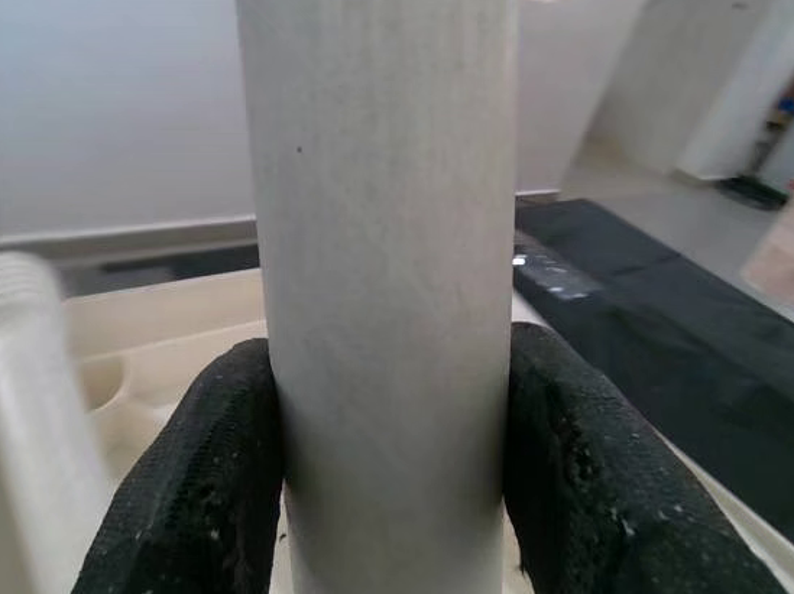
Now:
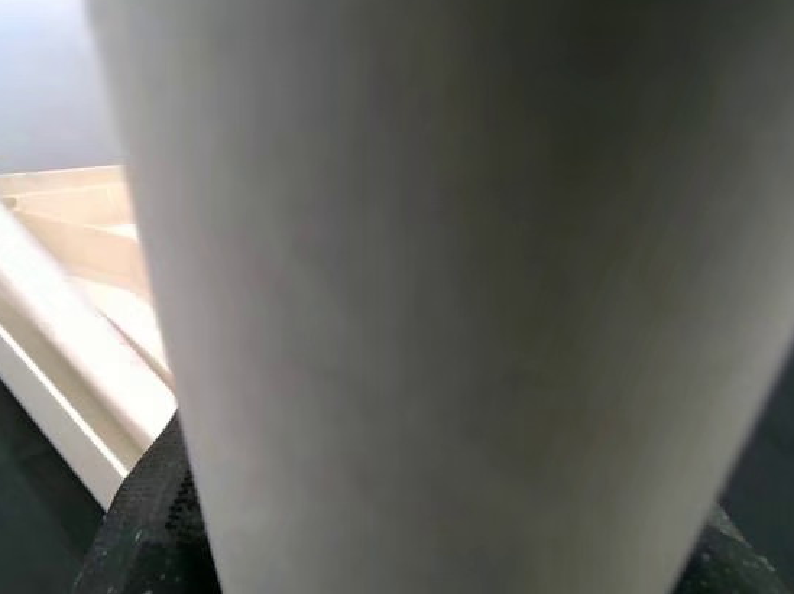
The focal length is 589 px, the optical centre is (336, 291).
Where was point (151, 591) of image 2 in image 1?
on the gripper
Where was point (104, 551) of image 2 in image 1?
on the gripper
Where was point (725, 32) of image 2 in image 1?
out of view
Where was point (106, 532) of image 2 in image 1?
on the gripper
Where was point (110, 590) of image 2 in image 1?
on the gripper
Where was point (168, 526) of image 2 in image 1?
on the gripper
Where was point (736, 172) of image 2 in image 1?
out of view
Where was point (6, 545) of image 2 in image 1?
out of view
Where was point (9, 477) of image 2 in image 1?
out of view
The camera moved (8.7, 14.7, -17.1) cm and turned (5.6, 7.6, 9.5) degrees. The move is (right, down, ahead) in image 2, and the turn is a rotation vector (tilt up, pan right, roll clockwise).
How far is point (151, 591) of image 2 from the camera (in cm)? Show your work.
Same point in image 1: it moves with the camera, so can't triangulate
Depth by eye ≈ 6.2 cm
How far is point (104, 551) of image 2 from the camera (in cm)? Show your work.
Same point in image 1: it moves with the camera, so can't triangulate
Depth by eye ≈ 6.5 cm
